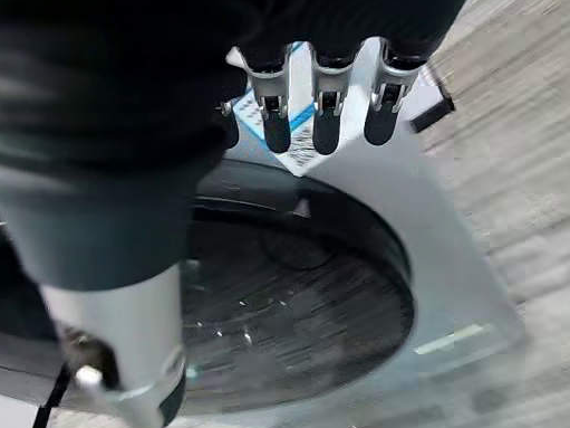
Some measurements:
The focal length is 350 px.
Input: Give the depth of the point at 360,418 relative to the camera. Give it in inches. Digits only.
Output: 22.4
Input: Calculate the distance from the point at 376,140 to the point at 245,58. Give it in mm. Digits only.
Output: 83
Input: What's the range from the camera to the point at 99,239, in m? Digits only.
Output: 0.058
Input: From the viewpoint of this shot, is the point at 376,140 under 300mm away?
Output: Yes
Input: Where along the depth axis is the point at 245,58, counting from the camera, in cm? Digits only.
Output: 10.8
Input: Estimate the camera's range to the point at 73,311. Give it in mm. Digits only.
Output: 65
